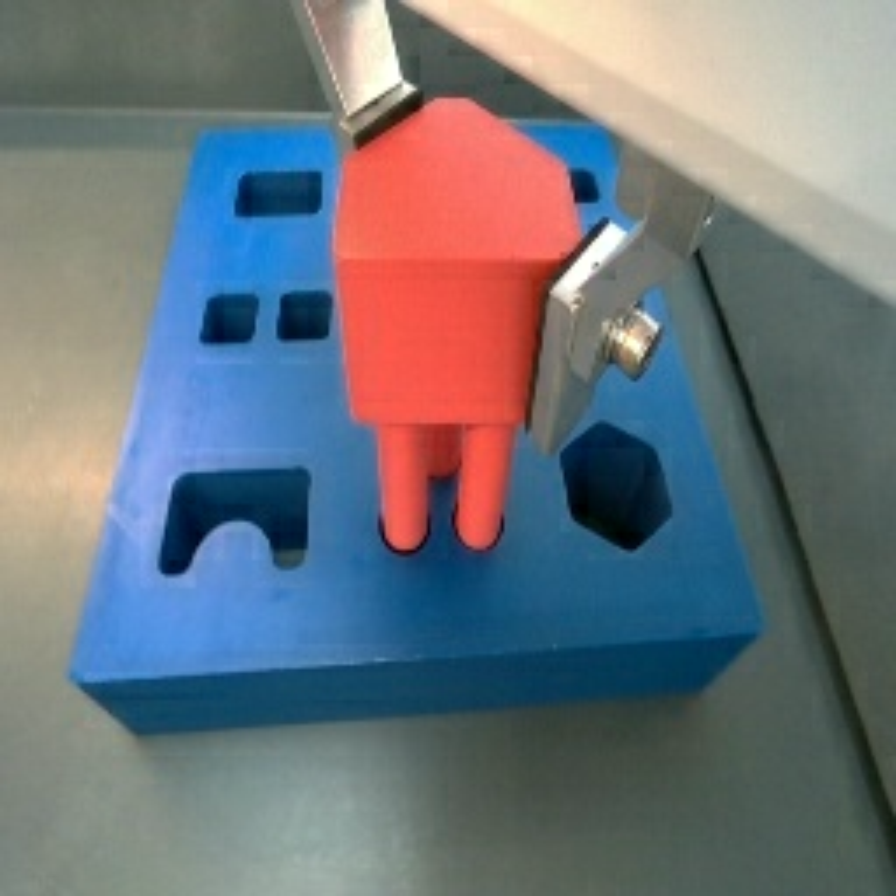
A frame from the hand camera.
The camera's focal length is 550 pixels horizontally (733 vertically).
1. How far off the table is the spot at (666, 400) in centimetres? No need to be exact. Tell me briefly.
It's 5 cm up.
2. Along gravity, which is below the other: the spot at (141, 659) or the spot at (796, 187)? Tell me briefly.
The spot at (141, 659) is lower.
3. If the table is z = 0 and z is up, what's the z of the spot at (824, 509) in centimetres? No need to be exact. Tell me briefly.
Its height is 2 cm.
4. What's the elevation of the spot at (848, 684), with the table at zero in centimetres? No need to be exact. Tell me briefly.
It's 0 cm up.
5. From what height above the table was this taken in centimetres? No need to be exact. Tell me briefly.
It's 22 cm up.
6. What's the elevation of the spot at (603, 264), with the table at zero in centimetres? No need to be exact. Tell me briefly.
Its height is 16 cm.
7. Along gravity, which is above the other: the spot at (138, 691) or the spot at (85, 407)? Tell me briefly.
The spot at (138, 691) is higher.
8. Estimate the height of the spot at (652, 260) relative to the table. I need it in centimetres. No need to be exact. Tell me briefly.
It's 16 cm up.
